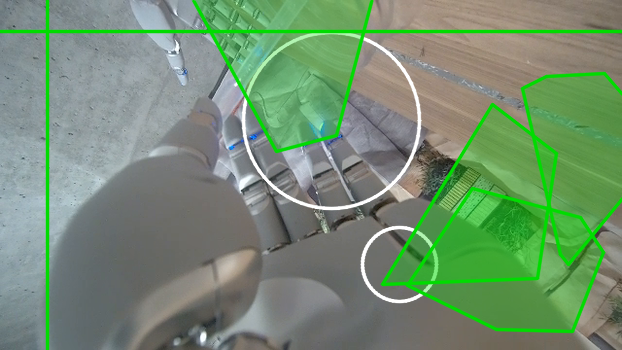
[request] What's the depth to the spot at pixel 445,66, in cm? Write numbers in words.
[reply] thirty centimetres
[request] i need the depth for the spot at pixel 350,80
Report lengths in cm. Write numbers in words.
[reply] fifty-eight centimetres
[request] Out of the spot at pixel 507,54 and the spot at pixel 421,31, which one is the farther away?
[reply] the spot at pixel 421,31
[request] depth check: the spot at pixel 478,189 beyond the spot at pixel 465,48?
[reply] yes
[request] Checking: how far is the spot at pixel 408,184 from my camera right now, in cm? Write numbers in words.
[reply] fifty-four centimetres
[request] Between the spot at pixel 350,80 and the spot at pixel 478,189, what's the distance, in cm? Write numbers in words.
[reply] thirty-nine centimetres
